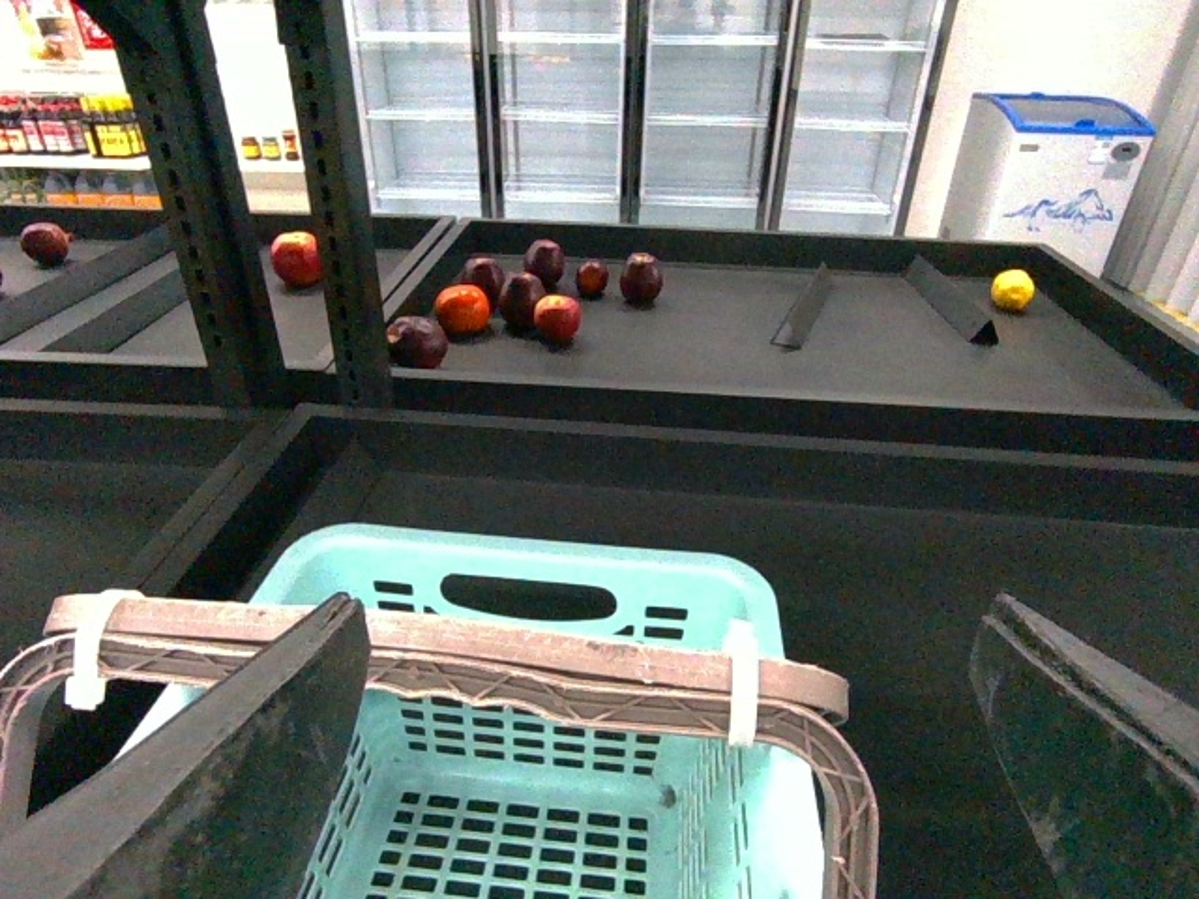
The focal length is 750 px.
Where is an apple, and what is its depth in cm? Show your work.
Pixel: (559, 313)
Edges: (557, 294), (557, 343)
Span in the image = 343 - 294 = 49 px
True span ≈ 7.5 cm
Distance = focal length * true span / span in the image = 750 * 7.5 / 49 = 114.8 cm
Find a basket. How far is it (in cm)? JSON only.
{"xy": [493, 804], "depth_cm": 50.7}
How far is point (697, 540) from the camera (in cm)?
75.5
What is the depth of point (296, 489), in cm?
79.2
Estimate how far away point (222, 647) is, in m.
0.250
